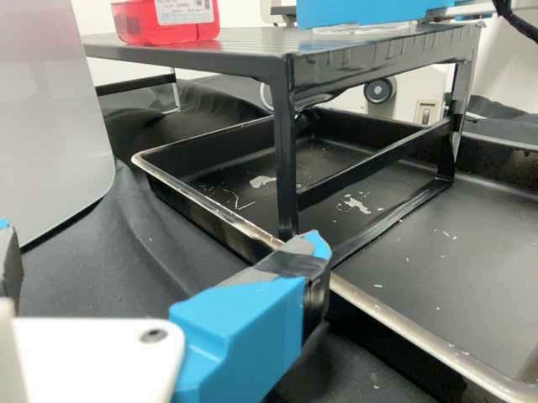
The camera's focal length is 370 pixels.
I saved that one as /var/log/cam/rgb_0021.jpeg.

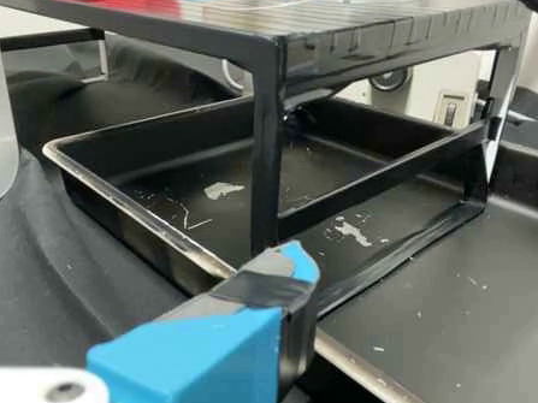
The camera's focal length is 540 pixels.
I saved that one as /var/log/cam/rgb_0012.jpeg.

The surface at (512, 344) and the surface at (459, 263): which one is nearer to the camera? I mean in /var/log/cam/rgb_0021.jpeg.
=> The surface at (512, 344)
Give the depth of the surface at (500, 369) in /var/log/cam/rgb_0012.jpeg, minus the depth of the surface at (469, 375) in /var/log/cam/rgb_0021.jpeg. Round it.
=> 12 cm
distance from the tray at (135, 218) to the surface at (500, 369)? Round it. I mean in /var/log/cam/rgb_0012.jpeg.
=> ~20 cm
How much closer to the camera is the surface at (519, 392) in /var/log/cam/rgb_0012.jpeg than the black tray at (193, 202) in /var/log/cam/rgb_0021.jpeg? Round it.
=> 6 cm
